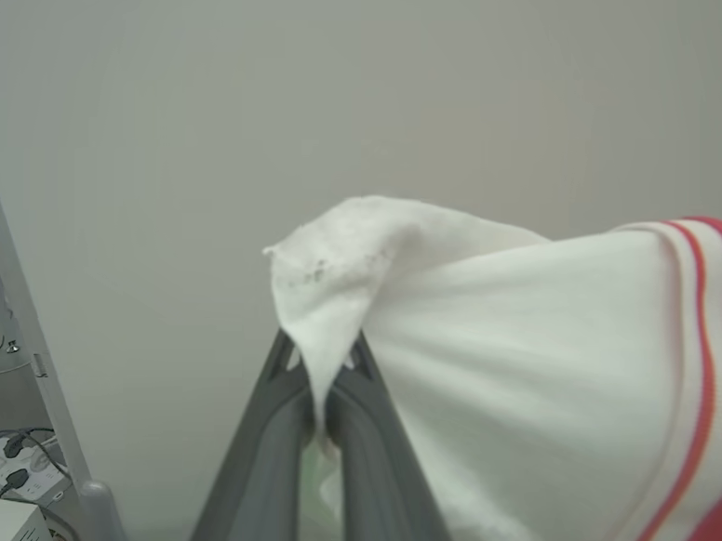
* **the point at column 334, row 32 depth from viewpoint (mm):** 386
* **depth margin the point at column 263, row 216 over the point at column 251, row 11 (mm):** 64
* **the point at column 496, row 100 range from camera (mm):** 420
